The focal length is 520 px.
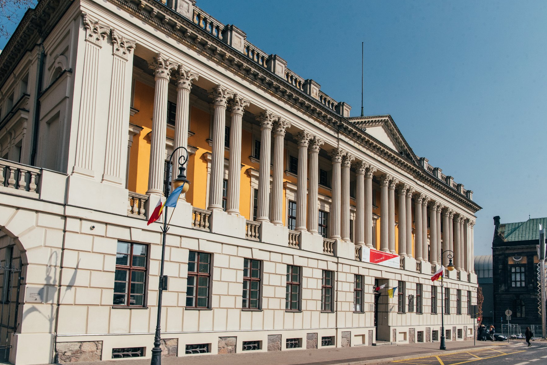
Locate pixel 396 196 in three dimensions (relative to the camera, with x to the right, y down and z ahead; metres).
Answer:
(10.52, 1.21, 44.03)

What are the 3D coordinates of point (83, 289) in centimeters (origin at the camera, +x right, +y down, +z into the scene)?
(-661, 372, 1791)

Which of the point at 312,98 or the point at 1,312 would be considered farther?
the point at 312,98

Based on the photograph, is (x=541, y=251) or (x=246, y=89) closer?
(x=246, y=89)

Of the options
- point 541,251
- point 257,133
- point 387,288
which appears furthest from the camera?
point 541,251

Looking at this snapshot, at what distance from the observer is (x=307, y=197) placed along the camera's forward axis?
32.7 m

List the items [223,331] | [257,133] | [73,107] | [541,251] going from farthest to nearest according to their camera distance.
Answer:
[541,251]
[257,133]
[223,331]
[73,107]

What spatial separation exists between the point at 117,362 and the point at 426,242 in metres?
33.0

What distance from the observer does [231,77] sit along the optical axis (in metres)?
25.5

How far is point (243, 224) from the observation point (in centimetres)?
2500

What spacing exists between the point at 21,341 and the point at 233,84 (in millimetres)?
14970

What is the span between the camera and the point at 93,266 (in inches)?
719

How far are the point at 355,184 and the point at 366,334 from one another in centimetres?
1140

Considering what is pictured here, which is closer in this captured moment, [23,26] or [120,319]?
[120,319]

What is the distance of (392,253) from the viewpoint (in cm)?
3816

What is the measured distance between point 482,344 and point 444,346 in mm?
11776

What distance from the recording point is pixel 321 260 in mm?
30191

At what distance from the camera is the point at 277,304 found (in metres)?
26.4

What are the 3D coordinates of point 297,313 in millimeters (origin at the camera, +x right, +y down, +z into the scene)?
(1313, 7065, 27678)

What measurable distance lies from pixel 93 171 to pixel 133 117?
5474 millimetres

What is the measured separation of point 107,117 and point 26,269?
634cm

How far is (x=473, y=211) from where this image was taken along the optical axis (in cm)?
5568

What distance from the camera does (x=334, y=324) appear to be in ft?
100
